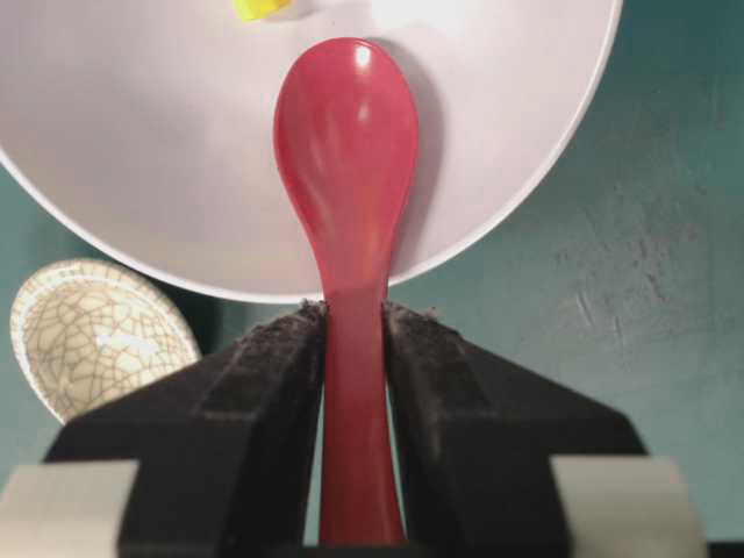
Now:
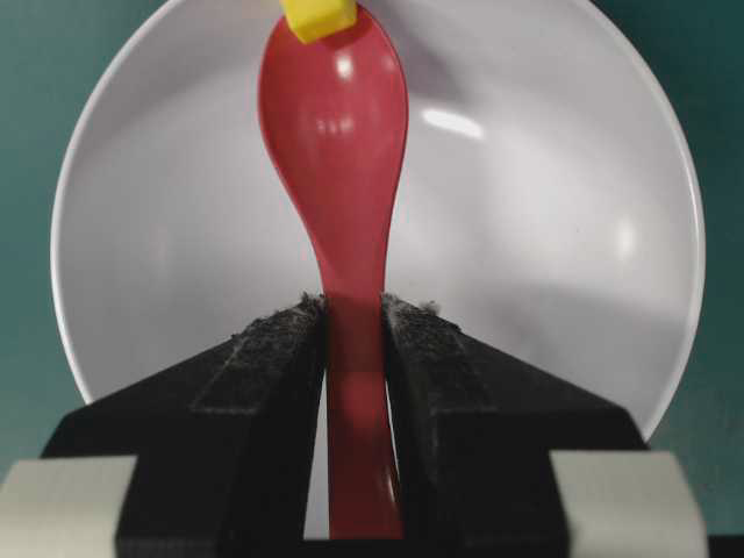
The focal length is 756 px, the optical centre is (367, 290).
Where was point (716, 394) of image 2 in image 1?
[712, 39]
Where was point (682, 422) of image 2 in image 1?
[674, 80]
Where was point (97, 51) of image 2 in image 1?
out of view
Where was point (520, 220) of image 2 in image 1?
out of view
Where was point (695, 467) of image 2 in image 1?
[693, 133]
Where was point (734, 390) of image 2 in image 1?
[733, 30]
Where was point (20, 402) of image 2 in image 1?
out of view
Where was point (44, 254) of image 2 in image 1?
out of view
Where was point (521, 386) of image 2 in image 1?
on the gripper
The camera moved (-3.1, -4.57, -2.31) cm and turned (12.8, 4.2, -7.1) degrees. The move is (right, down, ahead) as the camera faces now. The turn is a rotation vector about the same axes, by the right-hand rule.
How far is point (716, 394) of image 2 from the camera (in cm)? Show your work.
In image 1: (712, 39)
Lens distortion: small
With the camera's turn undone = (712, 39) rotated by (-12.8, -4.2, 7.1) degrees = (651, 258)
Disparity in y = 258 - 394 = -136 px
Pixels from centre = 258 - 290 = -32 px
Depth = (focal length · move down - pixels from centre · move ahead) / disparity = (756 · (-4.57) - (-32) · (-2.31)) / (-136) = (-3454.92 - 73.92) / (-136) = -3528.84 / (-136) = 25.9 cm
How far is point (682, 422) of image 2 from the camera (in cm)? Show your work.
In image 1: (674, 80)
Lens distortion: small
With the camera's turn undone = (674, 80) rotated by (-12.8, -4.2, 7.1) degrees = (615, 290)
Disparity in y = 290 - 422 = -132 px
Pixels from centre = 290 - 290 = 0 px
Depth = (focal length · move down - pixels from centre · move ahead) / disparity = (756 · (-4.57) - 0 · (-2.31)) / (-132) = (-3454.92 - 0) / (-132) = -3454.92 / (-132) = 26.2 cm
